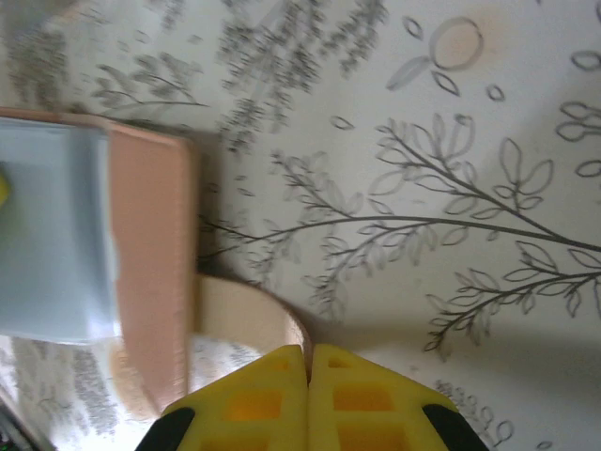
Operator: whats closer to the camera pixel (45, 213) or the card holder @ (150, 236)
Answer in a sentence.
Robot: It's the card holder @ (150, 236).
Operator: Is it pixel (149, 288) or pixel (449, 412) that's farther from the camera? Answer in a sentence.
Robot: It's pixel (149, 288).
Operator: Taking pixel (264, 178) as the reference, how far behind it is pixel (105, 254) in depth, in millimeters? Tell me briefly.
Robot: Roughly 52 millimeters farther from the camera.
Operator: Could you estimate how far pixel (515, 53) is from the camera, in millimeters? Tell me briefly.
Robot: 62 millimeters, roughly.
Operator: From the camera, how far is pixel (8, 281), in millimeters? Tell me briefly.
Robot: 168 millimeters.
